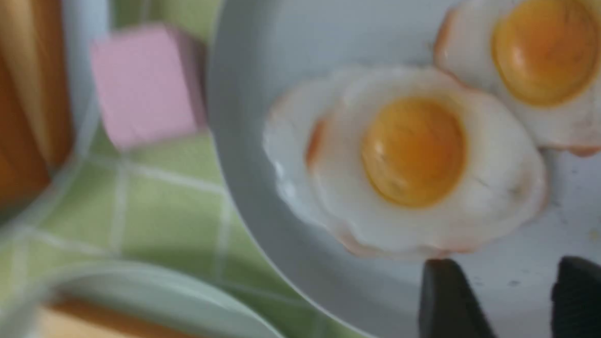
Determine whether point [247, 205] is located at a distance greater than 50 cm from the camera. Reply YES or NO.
NO

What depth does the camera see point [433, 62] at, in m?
0.186 m

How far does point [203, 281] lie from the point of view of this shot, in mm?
203 mm

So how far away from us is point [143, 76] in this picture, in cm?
17.9 cm

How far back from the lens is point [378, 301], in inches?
7.6 in

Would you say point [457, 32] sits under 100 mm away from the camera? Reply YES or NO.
NO

